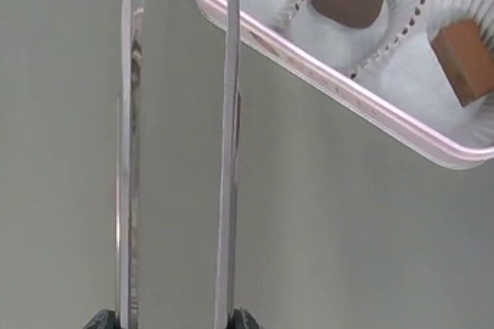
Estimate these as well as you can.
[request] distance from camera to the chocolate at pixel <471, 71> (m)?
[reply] 0.251
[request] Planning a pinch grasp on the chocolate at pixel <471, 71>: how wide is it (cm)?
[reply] 2.1
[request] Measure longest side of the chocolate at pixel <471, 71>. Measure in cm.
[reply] 3.5
